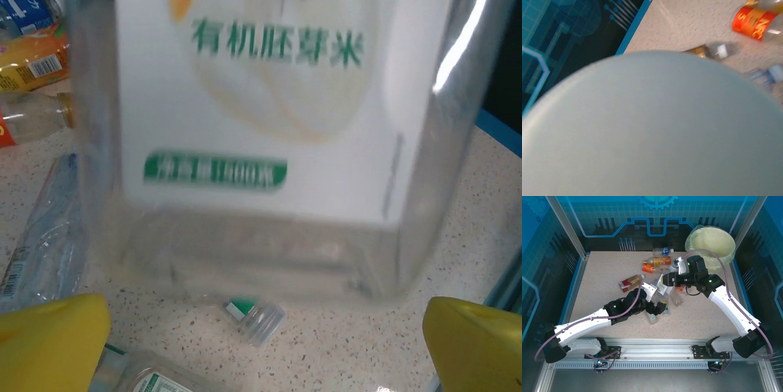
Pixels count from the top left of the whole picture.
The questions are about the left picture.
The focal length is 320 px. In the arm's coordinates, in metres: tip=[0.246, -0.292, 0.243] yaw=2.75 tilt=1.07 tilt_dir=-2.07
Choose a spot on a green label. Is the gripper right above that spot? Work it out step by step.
Green label: pixel (242, 305)
Spot straight below the gripper: (217, 375)
Error right in the picture ~ 0.014 m
Error up in the picture ~ 0.052 m
Picture right, in the arm's axes = (cos(yaw), sin(yaw)) = (cos(2.75), sin(2.75)) = (-0.924, 0.382)
Picture up, in the arm's axes = (-sin(yaw), cos(yaw)) = (-0.382, -0.924)
Move = error right * picture right + error up * picture up = 0.014 * (-0.924, 0.382) + 0.052 * (-0.382, -0.924) = (-0.033, -0.043) m
Goal = tip + move = (0.246, -0.292) + (-0.033, -0.043) = (0.213, -0.335) m
Length of the move = sqrt((-0.033)**2 + (-0.043)**2) = 0.054 m
Lined up (within 0.02 m)? 0.054 >= 0.02, so no
